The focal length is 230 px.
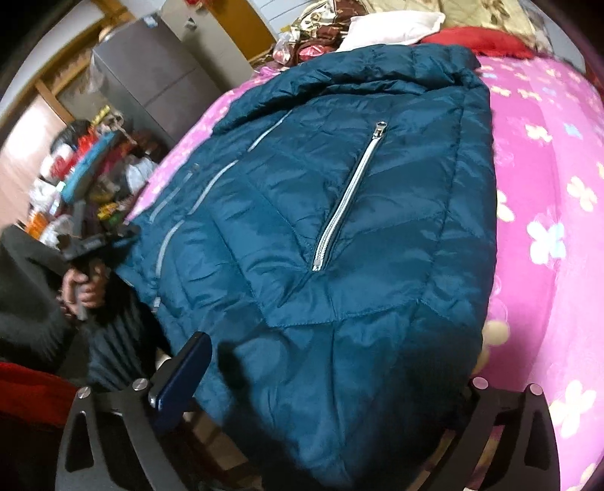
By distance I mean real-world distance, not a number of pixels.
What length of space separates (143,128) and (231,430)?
5.877 feet

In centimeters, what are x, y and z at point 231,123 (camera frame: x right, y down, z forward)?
(-14.0, -27.8, 36.8)

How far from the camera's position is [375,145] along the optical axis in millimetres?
170

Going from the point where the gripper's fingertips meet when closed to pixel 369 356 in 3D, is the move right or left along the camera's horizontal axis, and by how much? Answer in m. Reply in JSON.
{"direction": "right", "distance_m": 0.027}

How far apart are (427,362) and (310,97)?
36.0 centimetres

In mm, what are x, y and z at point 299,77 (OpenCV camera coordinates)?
(-7, -289, 266)

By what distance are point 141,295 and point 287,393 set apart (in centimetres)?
23.4

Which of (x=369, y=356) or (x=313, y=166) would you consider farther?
(x=313, y=166)

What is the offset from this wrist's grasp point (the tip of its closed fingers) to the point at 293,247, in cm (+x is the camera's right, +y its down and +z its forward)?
(-0.8, -5.0, 1.5)

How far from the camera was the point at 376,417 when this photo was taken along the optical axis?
0.07m

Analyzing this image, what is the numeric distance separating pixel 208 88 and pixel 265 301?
1.87m

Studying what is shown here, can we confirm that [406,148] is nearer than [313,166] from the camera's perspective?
Yes

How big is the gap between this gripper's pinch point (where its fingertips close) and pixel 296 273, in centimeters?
3.5

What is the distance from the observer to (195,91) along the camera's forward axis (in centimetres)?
116.5

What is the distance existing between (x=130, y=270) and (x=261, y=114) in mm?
326

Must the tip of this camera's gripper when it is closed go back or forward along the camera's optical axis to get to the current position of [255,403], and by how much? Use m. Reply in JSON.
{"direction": "back", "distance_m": 0.029}

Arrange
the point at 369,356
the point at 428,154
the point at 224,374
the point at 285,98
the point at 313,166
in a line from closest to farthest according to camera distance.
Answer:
the point at 369,356 → the point at 224,374 → the point at 428,154 → the point at 313,166 → the point at 285,98

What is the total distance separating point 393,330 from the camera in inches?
3.77

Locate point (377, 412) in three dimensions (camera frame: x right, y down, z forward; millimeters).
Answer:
(29, 56, 75)

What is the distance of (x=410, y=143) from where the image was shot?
0.15 m

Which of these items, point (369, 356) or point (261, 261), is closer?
point (369, 356)

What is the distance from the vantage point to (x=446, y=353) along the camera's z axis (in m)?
0.08

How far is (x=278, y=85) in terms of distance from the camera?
29.2 cm

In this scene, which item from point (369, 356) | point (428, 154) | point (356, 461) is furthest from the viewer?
point (428, 154)

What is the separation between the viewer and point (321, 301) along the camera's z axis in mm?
117

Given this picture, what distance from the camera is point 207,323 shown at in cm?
14.2

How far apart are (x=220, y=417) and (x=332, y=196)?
0.16 m
